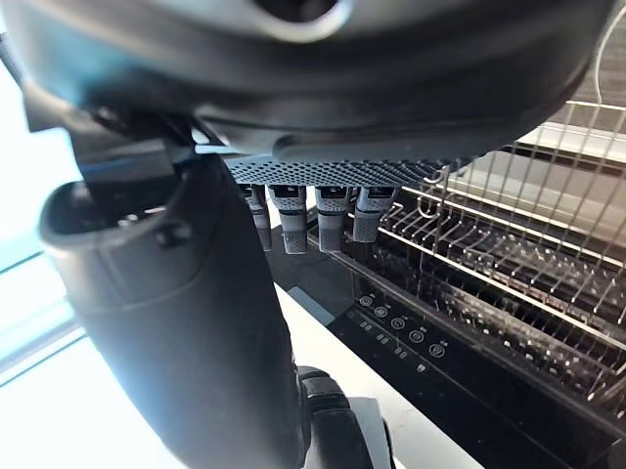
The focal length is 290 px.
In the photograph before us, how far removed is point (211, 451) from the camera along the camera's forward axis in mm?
70

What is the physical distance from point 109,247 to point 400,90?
5.2 cm

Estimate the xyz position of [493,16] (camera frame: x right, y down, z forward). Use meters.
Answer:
(0.025, -0.032, 0.040)

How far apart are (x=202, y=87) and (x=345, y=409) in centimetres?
12.2

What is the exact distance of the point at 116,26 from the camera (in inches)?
1.50

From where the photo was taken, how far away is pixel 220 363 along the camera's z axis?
0.06 metres

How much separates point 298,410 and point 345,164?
7.2 cm

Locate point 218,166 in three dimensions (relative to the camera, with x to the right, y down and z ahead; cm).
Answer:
(-1.9, -1.6, 5.9)

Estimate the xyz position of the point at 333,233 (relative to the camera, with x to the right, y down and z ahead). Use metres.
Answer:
(0.012, -0.007, 0.172)

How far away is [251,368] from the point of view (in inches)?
2.60

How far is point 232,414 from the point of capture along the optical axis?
67mm

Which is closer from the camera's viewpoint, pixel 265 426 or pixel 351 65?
pixel 351 65

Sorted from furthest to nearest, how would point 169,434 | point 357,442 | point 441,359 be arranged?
point 441,359
point 357,442
point 169,434

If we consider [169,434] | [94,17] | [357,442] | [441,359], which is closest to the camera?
[94,17]

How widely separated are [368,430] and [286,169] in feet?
0.39

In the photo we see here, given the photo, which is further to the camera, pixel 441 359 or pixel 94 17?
pixel 441 359

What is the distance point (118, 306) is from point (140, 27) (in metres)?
0.04

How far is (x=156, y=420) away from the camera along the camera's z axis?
6.3 centimetres

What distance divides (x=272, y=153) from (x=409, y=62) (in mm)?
28

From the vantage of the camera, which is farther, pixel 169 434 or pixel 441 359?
pixel 441 359

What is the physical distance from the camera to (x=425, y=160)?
64mm

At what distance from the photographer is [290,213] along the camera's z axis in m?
0.16

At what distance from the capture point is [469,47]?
0.04m
